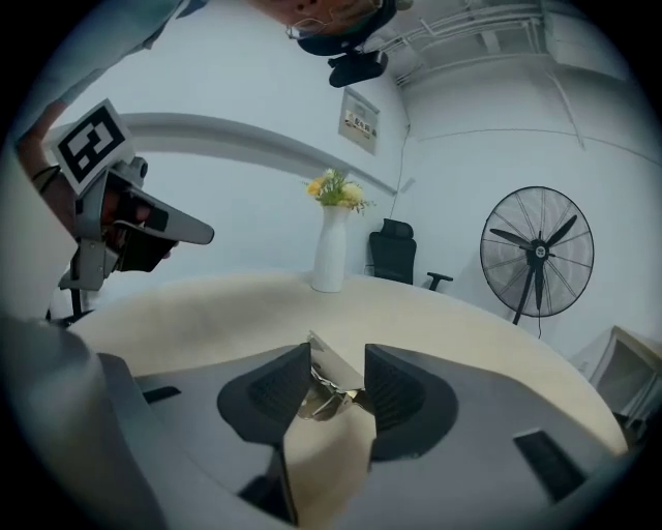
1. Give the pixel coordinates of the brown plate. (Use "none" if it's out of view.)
none
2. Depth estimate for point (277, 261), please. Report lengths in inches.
45.9 inches
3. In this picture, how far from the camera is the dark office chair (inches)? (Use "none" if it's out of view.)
61.2 inches
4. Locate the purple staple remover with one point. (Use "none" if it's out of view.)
none
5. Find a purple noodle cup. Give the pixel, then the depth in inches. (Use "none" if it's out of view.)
none
